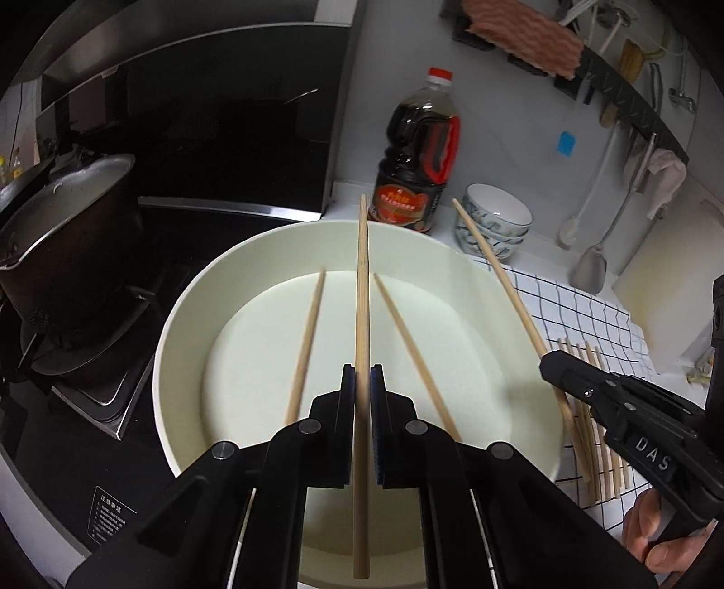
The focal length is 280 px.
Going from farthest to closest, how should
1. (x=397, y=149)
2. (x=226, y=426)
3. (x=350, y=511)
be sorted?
(x=397, y=149) > (x=226, y=426) > (x=350, y=511)

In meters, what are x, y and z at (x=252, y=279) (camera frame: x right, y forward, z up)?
(-0.099, 0.235, 0.021)

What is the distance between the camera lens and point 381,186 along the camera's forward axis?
0.359 m

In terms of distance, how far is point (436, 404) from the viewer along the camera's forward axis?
0.202 meters

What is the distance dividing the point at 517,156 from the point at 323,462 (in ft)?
1.661

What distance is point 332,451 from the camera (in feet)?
0.237

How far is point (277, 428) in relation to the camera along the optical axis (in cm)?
17.1

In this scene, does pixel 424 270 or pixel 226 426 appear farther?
pixel 424 270

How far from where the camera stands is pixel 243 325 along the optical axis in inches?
8.79

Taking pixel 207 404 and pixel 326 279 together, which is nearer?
pixel 207 404

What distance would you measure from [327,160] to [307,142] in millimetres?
39

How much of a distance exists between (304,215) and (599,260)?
553mm

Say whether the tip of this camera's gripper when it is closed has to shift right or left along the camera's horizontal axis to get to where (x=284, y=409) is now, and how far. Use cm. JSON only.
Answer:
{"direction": "left", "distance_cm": 5.5}

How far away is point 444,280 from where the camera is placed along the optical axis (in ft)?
0.918

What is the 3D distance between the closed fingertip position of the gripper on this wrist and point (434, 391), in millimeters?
104

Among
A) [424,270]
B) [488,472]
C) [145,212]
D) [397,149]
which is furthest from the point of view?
[145,212]

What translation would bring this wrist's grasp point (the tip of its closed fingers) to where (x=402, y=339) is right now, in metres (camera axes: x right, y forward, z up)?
(0.035, 0.113, 0.002)

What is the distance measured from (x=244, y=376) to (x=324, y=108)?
324 mm

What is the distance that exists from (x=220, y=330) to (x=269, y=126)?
0.930 feet

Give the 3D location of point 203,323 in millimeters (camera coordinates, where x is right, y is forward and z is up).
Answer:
(-122, 187, -16)

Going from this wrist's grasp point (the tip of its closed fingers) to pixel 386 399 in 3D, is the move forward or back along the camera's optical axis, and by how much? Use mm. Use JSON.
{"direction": "back", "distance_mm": 39}

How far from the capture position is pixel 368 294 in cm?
15.6

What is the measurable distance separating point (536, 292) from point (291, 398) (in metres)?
0.379

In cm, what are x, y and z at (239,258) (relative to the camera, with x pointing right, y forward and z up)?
(-10.2, 21.1, 3.6)

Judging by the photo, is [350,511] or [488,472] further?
[350,511]

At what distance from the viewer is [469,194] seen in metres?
0.369

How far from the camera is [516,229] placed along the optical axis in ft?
1.125
